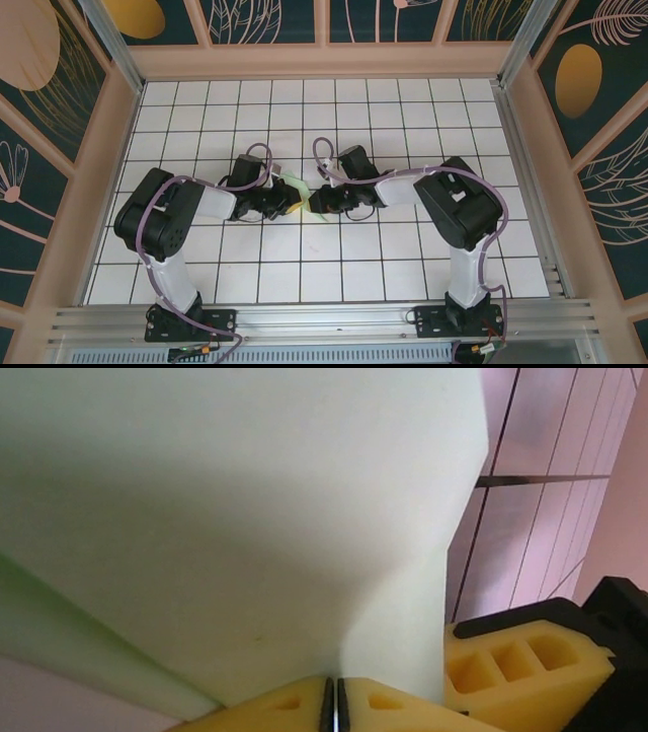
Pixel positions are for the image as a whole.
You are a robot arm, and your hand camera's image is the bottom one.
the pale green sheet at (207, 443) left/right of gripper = left
